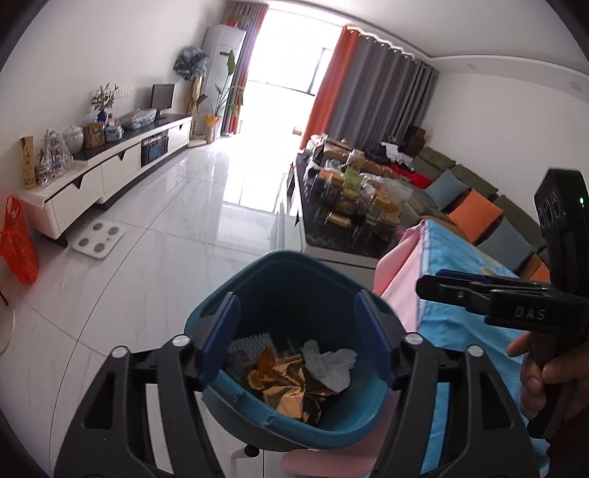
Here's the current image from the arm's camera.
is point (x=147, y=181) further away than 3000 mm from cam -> No
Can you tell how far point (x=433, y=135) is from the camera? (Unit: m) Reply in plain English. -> In camera coordinates, point (x=433, y=135) has a depth of 2.909 m.
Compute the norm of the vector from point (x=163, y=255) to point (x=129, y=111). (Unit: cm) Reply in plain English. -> distance from point (x=163, y=255) to point (x=129, y=111) is roughly 160.5 cm
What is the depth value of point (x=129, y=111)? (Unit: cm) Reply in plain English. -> Looking through the camera, point (x=129, y=111) is about 143.9 cm away.
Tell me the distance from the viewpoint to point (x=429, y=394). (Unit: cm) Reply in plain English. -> Seen from the camera, point (x=429, y=394) lies at a depth of 4.3 cm.
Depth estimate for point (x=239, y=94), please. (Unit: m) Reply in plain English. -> Looking through the camera, point (x=239, y=94) is about 2.898 m away.
